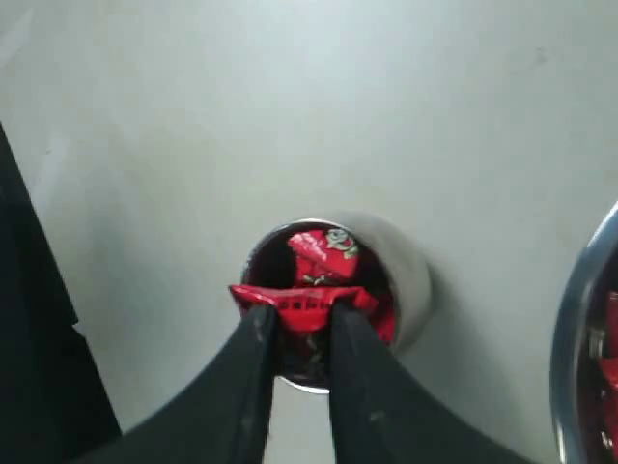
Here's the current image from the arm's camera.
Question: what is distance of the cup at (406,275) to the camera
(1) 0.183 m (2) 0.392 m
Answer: (1) 0.183 m

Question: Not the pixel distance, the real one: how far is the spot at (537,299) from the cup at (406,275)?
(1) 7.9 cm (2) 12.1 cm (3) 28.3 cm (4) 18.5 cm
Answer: (1) 7.9 cm

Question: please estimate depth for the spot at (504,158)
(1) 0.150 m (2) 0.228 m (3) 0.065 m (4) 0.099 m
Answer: (2) 0.228 m

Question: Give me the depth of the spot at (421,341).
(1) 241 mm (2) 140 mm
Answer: (1) 241 mm

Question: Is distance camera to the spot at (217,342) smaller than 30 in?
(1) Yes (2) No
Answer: (1) Yes

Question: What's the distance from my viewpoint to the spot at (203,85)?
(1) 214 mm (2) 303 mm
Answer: (2) 303 mm

